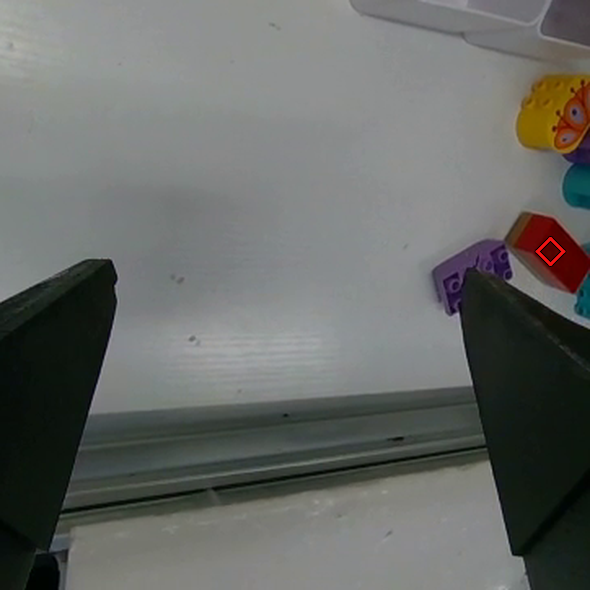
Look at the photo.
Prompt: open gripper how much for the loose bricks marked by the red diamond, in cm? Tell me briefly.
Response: Close to 4.2 cm.

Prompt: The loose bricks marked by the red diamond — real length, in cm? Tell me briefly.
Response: Somewhere around 7.0 cm.

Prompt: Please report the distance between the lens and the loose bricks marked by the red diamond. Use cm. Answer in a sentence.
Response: That's 47.9 cm.

